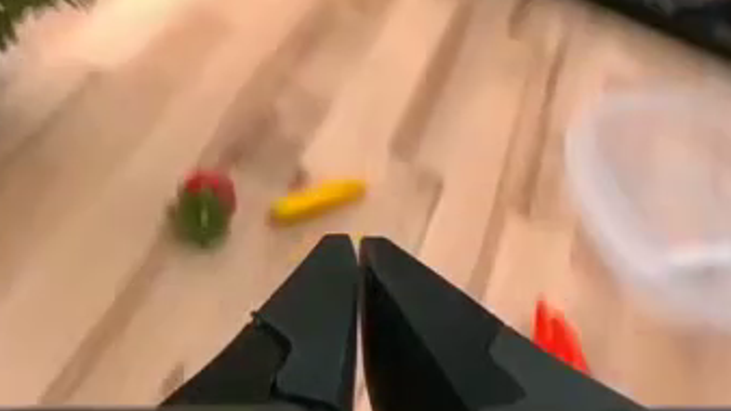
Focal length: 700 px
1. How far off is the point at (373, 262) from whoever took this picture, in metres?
about 0.095 metres
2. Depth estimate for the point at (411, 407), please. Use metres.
about 0.077 metres
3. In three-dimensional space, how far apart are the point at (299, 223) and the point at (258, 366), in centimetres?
about 34.7 centimetres
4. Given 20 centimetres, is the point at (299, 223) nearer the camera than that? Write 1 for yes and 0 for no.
0
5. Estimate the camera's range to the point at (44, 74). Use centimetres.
about 41.9 centimetres
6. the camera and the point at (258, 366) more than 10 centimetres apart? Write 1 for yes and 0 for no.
0
